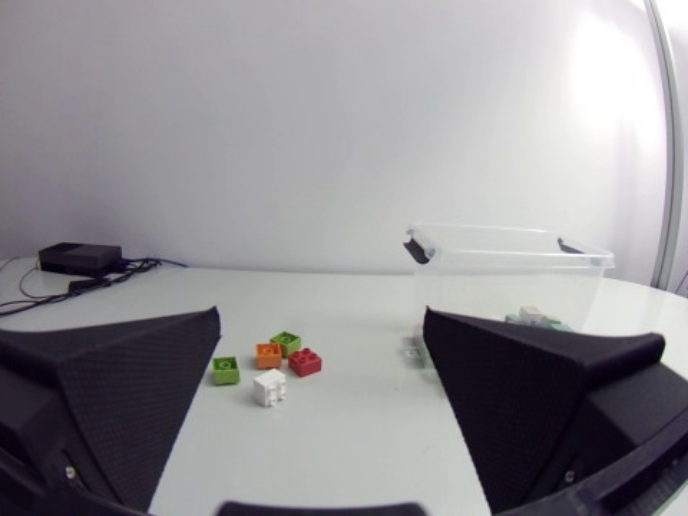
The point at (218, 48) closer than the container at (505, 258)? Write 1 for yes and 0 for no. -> 0
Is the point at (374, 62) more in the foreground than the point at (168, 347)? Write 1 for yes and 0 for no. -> 0
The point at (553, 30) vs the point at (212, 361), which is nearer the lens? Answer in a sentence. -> The closer one is the point at (212, 361).
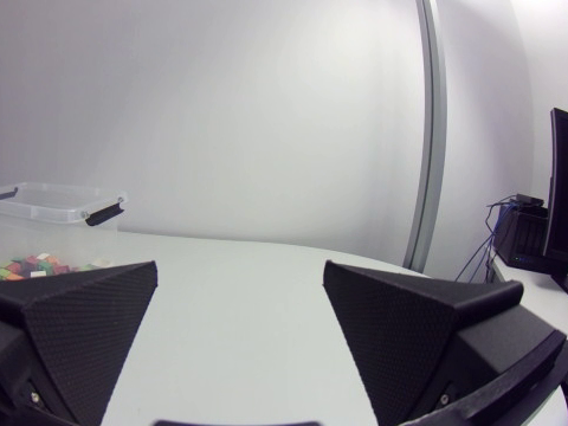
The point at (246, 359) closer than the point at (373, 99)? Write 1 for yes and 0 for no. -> 1
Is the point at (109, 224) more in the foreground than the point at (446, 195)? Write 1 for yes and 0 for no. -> 1
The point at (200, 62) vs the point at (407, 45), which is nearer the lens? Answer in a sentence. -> The closer one is the point at (200, 62).
